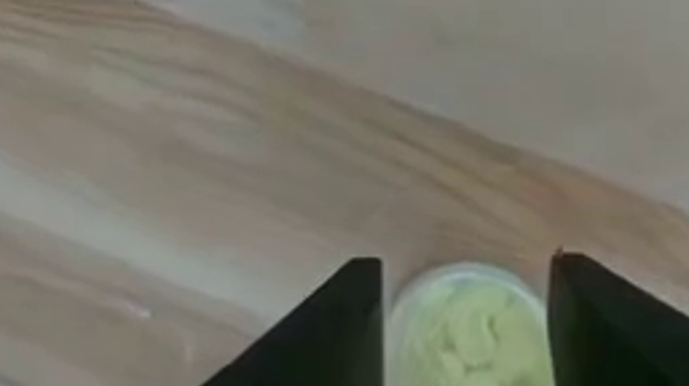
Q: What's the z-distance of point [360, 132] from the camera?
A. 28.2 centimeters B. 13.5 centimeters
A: B.
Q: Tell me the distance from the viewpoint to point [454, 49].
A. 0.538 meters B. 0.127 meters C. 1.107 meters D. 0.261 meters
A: B.
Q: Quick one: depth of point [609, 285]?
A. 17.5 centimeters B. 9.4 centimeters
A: B.
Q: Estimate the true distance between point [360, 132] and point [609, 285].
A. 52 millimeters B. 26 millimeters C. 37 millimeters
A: A.
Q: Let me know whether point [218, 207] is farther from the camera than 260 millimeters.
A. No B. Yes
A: A.
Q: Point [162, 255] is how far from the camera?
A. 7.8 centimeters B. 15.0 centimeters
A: B.
